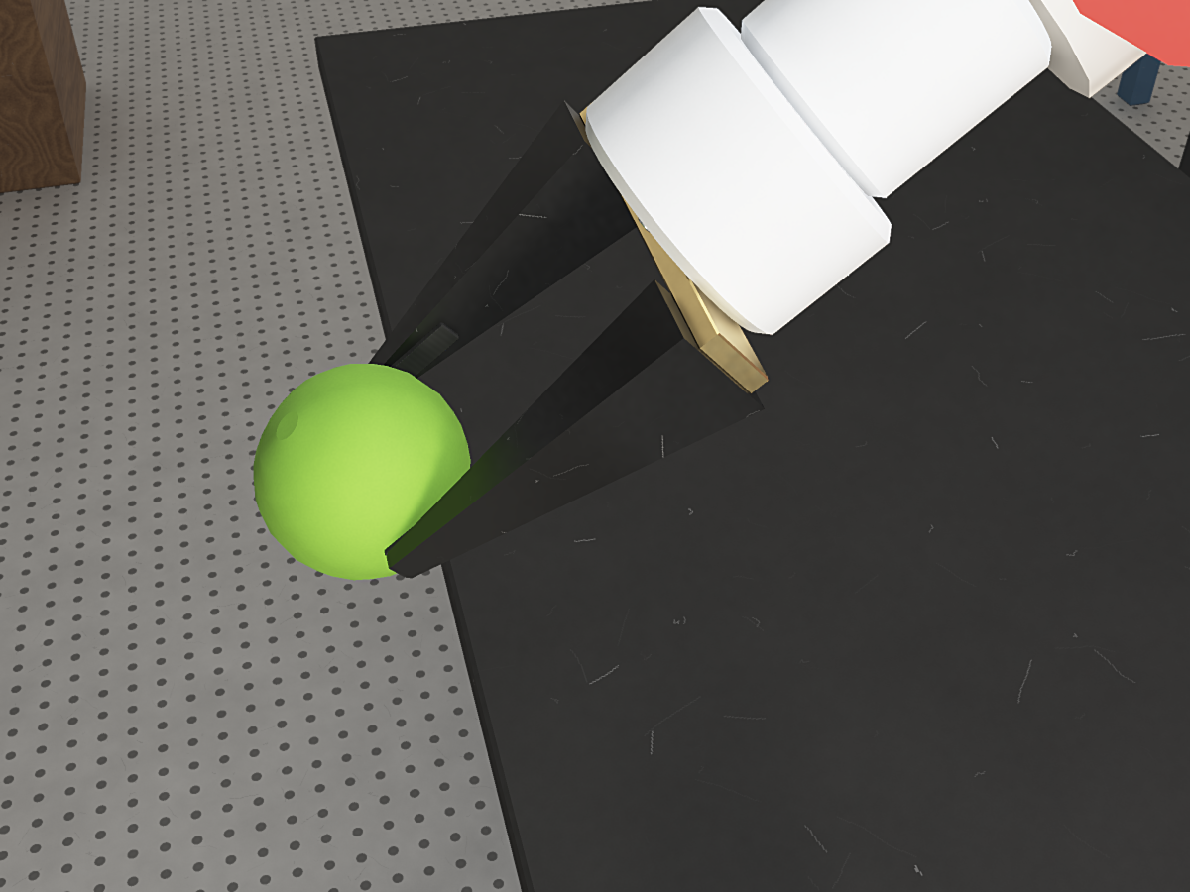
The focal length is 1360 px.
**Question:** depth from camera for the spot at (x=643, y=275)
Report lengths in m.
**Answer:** 0.807

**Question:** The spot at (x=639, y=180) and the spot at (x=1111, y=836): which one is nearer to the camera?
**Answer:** spot at (x=639, y=180)

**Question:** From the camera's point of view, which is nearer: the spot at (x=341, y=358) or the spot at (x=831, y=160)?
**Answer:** spot at (x=831, y=160)

